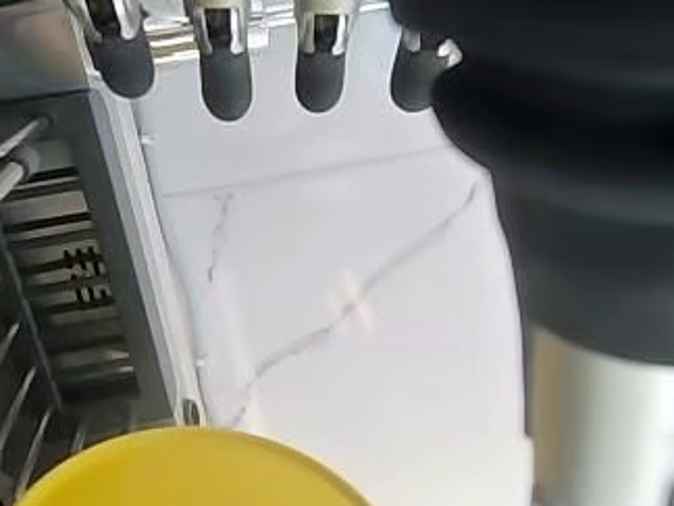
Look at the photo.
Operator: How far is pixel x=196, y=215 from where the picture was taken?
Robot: 54.4 cm
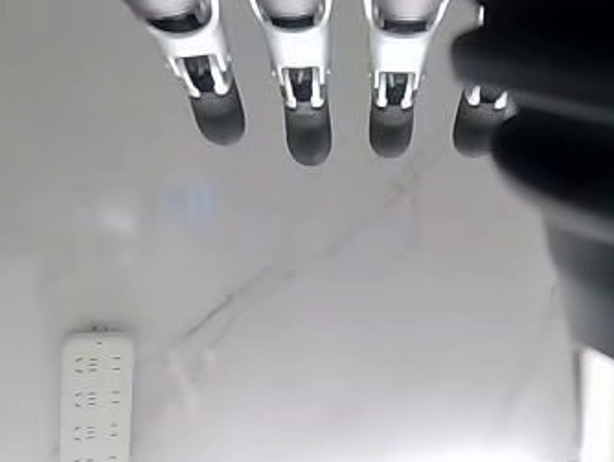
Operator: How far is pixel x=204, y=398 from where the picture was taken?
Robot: 74.0 cm
